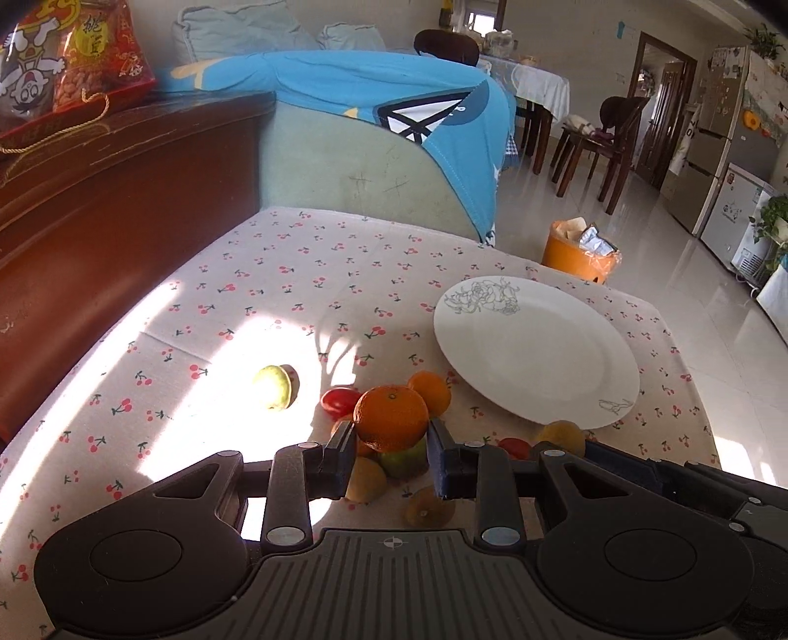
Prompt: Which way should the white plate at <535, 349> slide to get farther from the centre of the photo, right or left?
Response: right

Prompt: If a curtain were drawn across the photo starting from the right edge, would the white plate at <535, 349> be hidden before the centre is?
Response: yes

